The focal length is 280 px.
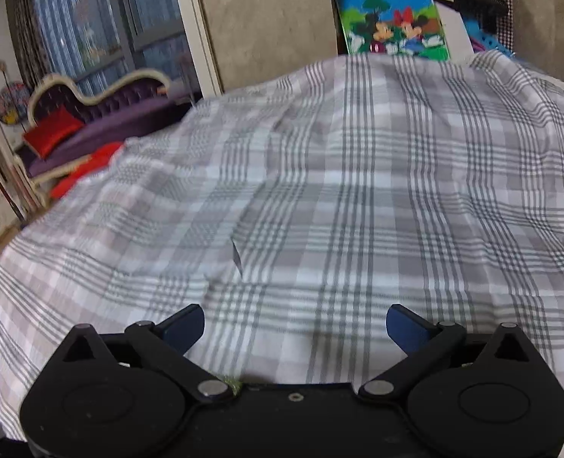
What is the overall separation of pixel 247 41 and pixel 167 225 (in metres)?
0.524

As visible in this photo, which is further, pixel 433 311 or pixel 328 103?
pixel 328 103

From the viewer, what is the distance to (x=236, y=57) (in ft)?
2.105

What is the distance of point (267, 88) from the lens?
621 mm

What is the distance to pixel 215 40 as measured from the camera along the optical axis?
2.021 feet

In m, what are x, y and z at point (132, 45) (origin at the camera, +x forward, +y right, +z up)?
(1.449, -1.040, 1.258)

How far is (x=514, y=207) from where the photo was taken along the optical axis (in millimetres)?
310

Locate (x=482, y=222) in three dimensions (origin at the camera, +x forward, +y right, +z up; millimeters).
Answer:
(292, 250, 10)

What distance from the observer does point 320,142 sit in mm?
394

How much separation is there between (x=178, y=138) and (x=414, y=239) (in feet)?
1.454

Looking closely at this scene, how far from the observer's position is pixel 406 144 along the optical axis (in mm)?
363

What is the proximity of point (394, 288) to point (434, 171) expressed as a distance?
0.721 feet

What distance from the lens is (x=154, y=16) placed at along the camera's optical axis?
4.366ft

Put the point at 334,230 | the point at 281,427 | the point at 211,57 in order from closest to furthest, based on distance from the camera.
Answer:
the point at 281,427 → the point at 334,230 → the point at 211,57

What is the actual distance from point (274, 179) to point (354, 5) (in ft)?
1.658

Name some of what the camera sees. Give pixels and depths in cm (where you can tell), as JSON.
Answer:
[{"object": "red cushion", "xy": [50, 133]}, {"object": "bright cartoon-mouse picture panel", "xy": [395, 23], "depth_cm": 50.0}]

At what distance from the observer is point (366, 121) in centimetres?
37.5

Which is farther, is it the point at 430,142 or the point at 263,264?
the point at 430,142
